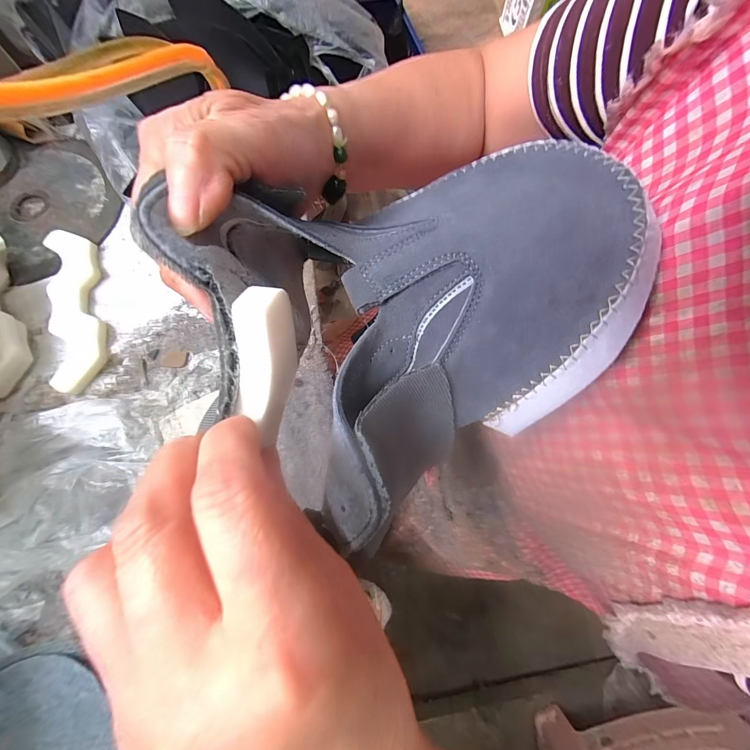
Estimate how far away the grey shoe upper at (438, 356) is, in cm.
15.0
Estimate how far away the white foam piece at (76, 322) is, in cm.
34.4
